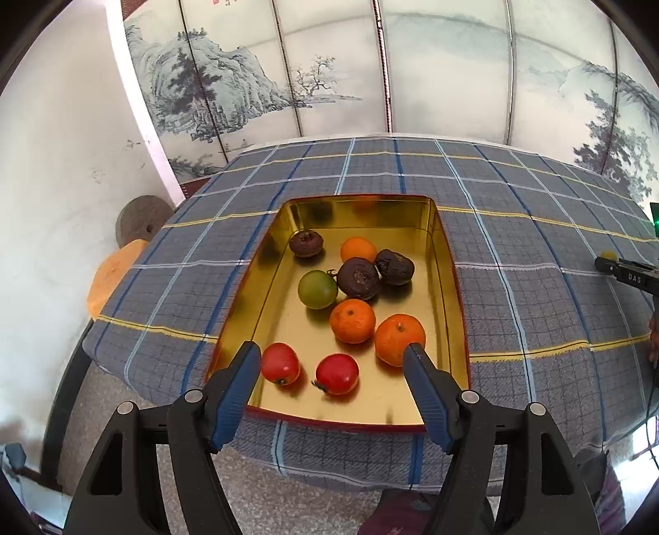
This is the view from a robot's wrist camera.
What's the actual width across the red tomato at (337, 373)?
31 mm

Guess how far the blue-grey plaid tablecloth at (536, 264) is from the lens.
231 mm

